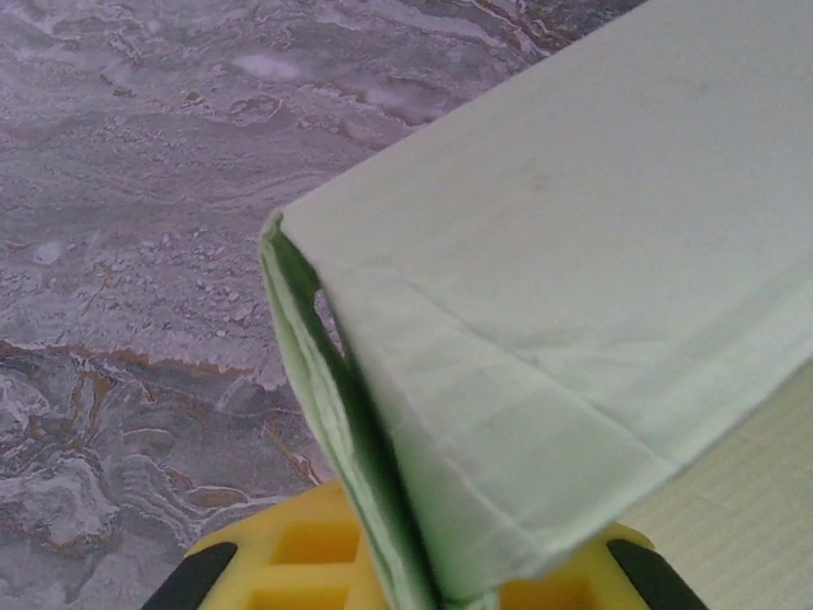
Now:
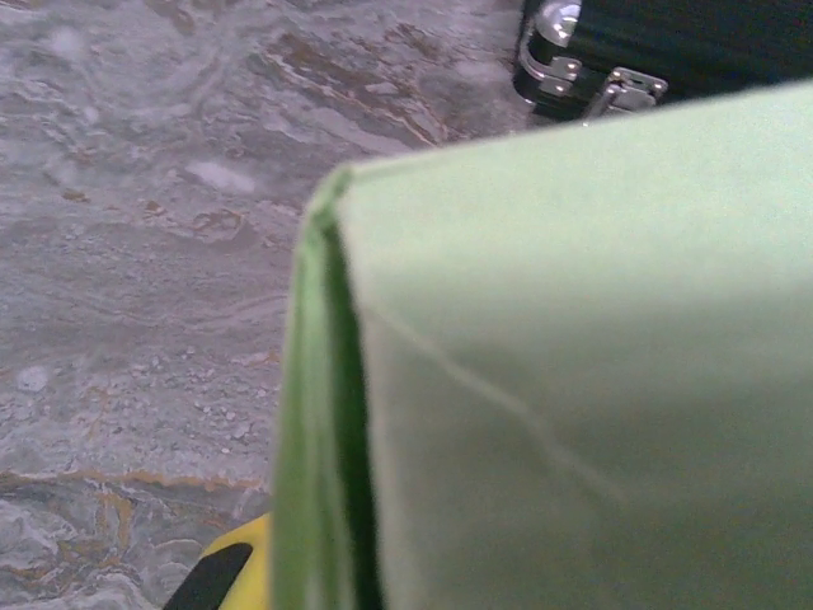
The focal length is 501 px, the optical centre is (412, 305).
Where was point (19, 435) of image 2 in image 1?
[21, 305]
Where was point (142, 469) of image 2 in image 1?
[129, 347]
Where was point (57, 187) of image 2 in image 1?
[110, 86]
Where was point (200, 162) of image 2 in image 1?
[246, 55]
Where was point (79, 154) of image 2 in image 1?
[135, 58]
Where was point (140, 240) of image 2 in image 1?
[174, 127]
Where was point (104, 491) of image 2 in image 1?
[86, 367]
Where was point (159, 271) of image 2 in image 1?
[187, 153]
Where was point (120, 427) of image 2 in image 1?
[116, 303]
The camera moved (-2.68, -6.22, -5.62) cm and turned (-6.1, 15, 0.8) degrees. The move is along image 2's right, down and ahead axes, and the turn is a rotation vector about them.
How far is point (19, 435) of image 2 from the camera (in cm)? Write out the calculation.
In image 1: (21, 305)
Lens distortion: small
With the camera's turn undone = (21, 305) rotated by (6.1, -15, -0.8) degrees = (-256, 251)
Disparity in x = -256 - 19 = -275 px
Pixels from centre = -256 - 412 = -668 px
Depth = (focal length * move right - pixels from centre * move ahead) / disparity = (501 * (-2.68) - (-668) * (-5.62)) / (-275) = (-1342.68 - 3754.16) / (-275) = -5096.84 / (-275) = 18.5 cm
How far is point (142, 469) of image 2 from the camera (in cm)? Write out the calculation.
In image 1: (129, 347)
Lens distortion: small
With the camera's turn undone = (129, 347) rotated by (6.1, -15, -0.8) degrees = (-77, 302)
Disparity in x = -77 - 142 = -219 px
Pixels from centre = -77 - 412 = -489 px
Depth = (focal length * move right - pixels from centre * move ahead) / disparity = (501 * (-2.68) - (-489) * (-5.62)) / (-219) = (-1342.68 - 2748.18) / (-219) = -4090.86 / (-219) = 18.7 cm
